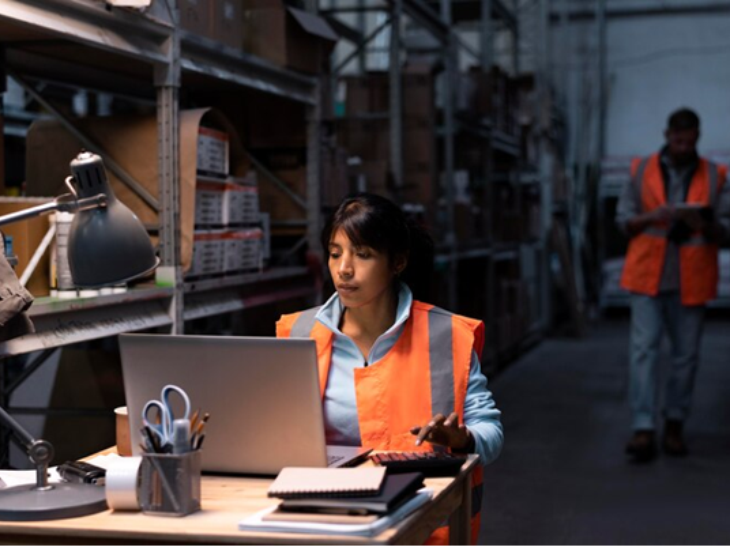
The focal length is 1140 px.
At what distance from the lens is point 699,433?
6.25 m

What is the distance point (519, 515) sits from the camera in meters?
4.60

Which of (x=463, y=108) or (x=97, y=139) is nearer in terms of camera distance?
(x=97, y=139)

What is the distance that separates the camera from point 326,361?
2.53m

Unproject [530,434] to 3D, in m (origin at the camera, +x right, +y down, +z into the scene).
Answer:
(0.91, 0.89, 6.27)

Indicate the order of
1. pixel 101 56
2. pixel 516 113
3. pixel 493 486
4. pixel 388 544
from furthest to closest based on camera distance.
1. pixel 516 113
2. pixel 493 486
3. pixel 101 56
4. pixel 388 544

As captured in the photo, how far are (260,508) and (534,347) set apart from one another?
28.1ft

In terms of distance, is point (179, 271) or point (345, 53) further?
point (345, 53)

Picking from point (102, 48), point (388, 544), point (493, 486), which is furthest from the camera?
point (493, 486)

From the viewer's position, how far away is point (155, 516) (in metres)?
1.89

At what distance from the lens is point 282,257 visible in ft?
16.7

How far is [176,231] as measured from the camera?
3778 millimetres

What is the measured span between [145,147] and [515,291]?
611 cm

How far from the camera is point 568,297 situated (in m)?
10.8

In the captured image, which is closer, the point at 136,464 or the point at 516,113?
the point at 136,464

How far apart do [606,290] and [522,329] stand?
3522mm

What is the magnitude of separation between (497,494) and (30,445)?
3213mm

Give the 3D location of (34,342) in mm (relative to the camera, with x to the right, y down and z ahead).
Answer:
(-853, 178, 2949)

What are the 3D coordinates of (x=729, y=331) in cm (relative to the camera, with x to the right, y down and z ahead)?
(366, 58, 1137)

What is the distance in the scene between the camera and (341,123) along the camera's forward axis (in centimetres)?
711

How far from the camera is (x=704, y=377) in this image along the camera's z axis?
8259mm

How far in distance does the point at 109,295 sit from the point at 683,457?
3361 mm

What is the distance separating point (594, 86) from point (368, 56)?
3837mm
